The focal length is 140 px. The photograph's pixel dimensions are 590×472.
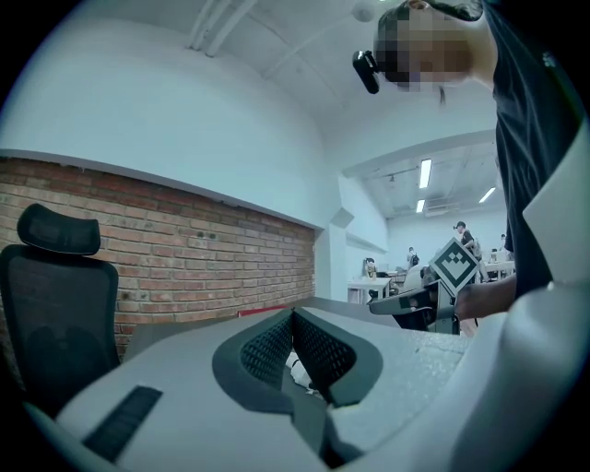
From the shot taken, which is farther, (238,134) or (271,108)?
(271,108)

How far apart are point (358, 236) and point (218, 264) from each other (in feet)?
7.50

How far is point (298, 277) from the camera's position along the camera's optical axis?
1.31 meters

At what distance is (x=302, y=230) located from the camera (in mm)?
1457

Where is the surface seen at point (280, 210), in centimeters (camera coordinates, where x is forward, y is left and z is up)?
(105.2, 10.6, 19.7)

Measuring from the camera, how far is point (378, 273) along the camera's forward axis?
3245 mm

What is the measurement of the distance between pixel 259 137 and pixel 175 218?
2.844 feet

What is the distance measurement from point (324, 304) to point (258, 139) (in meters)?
1.39

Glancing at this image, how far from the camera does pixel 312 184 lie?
55.99 inches

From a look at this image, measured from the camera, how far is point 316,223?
4.559 feet

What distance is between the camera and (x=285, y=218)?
1.16 meters

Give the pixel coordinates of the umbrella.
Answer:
(300, 366)

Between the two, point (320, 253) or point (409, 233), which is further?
point (409, 233)

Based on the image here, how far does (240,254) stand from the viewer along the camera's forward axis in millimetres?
916

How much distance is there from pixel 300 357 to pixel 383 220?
234.42 inches

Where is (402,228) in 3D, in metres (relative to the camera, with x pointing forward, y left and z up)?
(4.530, -4.119, 0.308)

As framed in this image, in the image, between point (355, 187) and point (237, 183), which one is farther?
point (355, 187)

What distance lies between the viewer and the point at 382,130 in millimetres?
1246
